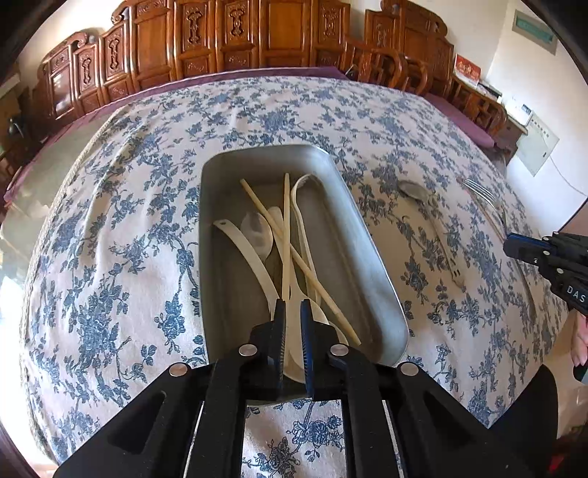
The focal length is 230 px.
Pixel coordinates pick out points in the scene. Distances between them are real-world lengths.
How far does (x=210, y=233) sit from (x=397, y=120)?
460 mm

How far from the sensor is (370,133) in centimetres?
34.0

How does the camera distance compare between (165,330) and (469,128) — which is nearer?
(165,330)

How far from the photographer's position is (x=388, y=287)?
5.52 inches

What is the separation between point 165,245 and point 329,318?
0.170 metres

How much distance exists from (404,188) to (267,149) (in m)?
0.187

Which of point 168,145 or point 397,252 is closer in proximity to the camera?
point 397,252

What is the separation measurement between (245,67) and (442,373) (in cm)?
134.3

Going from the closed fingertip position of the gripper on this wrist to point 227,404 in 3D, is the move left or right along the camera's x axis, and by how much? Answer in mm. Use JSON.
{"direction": "left", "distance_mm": 17}

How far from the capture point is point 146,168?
0.862 feet

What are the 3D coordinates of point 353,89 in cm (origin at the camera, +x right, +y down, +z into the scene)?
(16.1, -43.2, 47.9)

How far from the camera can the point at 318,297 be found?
0.173 meters

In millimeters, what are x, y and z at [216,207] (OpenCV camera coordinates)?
(-76, -42, 213)

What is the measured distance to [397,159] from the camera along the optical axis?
0.310 meters

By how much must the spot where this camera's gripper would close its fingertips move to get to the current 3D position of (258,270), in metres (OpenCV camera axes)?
(-0.027, -0.019, 0.043)

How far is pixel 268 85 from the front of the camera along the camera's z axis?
1.451 ft

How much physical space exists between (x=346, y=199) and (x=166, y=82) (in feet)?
4.206

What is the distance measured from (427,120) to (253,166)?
0.518 meters

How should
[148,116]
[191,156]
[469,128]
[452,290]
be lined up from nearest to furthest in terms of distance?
[452,290] → [191,156] → [148,116] → [469,128]

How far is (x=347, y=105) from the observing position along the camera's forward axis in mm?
405

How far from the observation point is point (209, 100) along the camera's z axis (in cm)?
38.5

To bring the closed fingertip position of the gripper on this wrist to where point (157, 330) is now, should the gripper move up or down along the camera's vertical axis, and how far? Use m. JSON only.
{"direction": "down", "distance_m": 0.034}

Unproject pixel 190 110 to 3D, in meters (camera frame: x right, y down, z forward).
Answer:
(-0.208, -0.283, 0.359)

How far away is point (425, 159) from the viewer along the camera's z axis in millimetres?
325

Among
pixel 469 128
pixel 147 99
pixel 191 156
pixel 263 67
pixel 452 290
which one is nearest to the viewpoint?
pixel 452 290

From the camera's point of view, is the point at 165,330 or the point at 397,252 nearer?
the point at 165,330

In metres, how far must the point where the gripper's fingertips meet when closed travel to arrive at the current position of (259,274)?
0.052
